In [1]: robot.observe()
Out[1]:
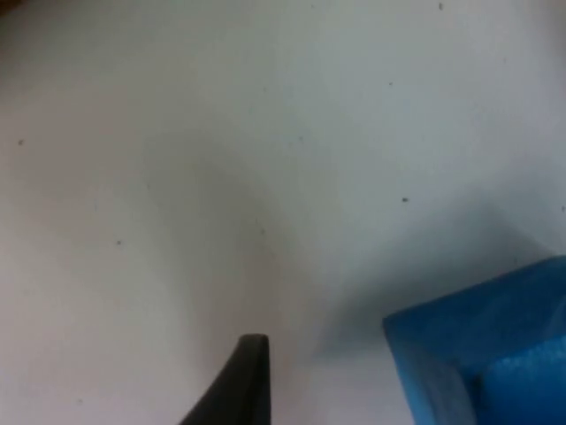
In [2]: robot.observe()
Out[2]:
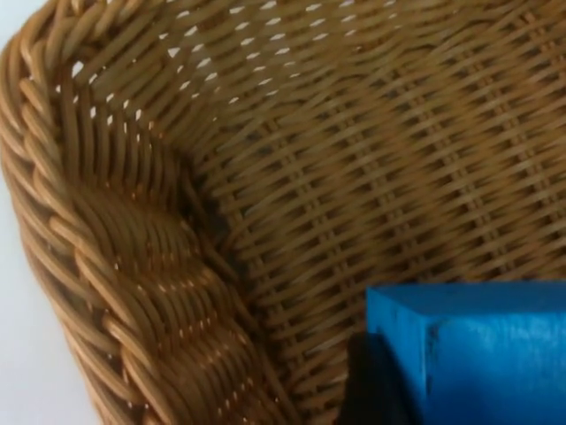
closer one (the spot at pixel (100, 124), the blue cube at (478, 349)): blue cube at (478, 349)
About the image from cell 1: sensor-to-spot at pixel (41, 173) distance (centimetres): 13
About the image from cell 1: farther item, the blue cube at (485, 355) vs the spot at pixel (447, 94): spot at pixel (447, 94)
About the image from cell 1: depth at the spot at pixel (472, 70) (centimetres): 14
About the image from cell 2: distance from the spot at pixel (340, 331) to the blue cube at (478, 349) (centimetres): 8
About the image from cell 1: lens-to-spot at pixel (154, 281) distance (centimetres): 13
